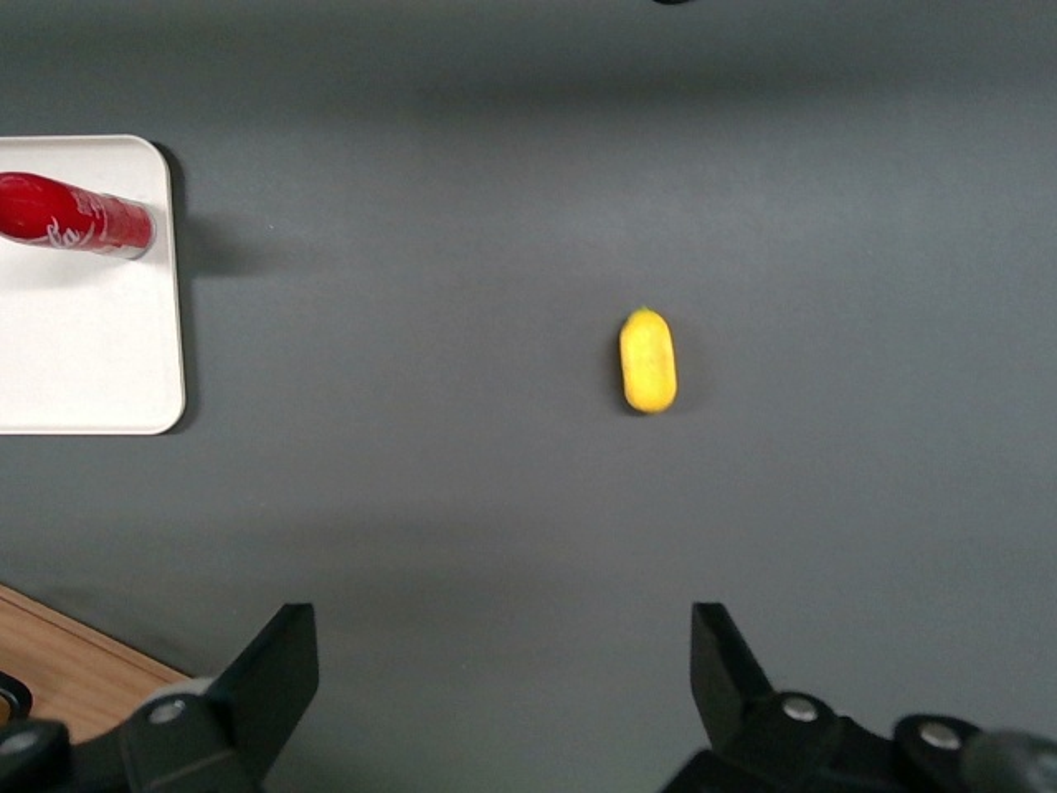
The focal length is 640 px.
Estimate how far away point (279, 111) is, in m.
0.557
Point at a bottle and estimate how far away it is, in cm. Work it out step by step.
Location: (75, 217)
Edges: (70, 248), (80, 187)
Apparent size = √((80 − 70)² + (248 − 187)²) = 62 px
Physical size ≈ 4.7 cm
Distance from the camera = focal length × physical size ÷ apparent size = 640 × 4.7 ÷ 62 = 48.5 cm
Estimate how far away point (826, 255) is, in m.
0.559
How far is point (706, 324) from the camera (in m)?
0.568
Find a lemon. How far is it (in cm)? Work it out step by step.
Location: (646, 360)
Edges: (642, 307), (652, 413)
Apparent size = √((652 − 642)² + (413 − 307)²) = 106 px
Physical size ≈ 9.0 cm
Distance from the camera = focal length × physical size ÷ apparent size = 640 × 9.0 ÷ 106 = 54.3 cm
